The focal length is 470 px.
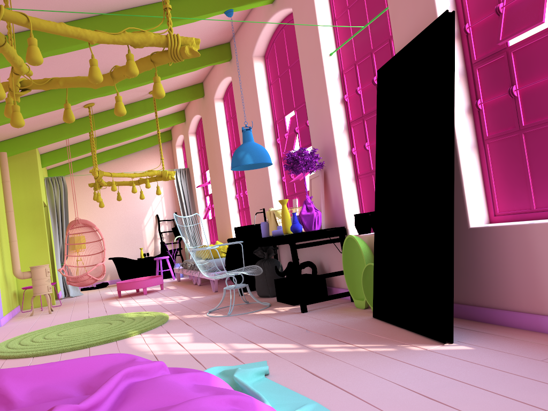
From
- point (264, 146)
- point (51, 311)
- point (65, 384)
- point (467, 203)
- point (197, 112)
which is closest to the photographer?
point (65, 384)

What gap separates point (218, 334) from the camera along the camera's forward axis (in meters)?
4.38

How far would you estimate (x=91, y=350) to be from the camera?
447 centimetres

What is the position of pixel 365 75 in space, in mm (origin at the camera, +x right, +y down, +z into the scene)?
(943, -1398, 4906)

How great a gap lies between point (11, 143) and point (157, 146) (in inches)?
211

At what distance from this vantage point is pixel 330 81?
5.26m

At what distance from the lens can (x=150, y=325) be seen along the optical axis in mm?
5166

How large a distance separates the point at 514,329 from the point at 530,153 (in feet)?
3.92

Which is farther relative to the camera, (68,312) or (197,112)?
(197,112)

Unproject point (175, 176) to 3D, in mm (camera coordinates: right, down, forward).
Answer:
(-2470, -871, 11935)

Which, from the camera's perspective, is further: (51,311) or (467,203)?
(51,311)

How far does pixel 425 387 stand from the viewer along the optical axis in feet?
7.85

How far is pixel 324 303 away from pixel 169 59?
9.98ft

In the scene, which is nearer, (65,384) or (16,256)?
(65,384)

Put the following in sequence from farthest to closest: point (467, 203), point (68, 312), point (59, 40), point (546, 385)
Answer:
point (68, 312)
point (59, 40)
point (467, 203)
point (546, 385)

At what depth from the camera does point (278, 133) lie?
7124mm

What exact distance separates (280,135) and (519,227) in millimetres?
4423

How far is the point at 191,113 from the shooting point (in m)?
11.2

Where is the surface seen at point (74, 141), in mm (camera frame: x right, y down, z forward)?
(-4444, -1548, 10579)

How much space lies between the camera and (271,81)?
716 cm

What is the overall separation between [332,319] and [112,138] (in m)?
8.46

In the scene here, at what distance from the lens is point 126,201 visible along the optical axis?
13.2 meters

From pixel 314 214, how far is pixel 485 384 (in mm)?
2996
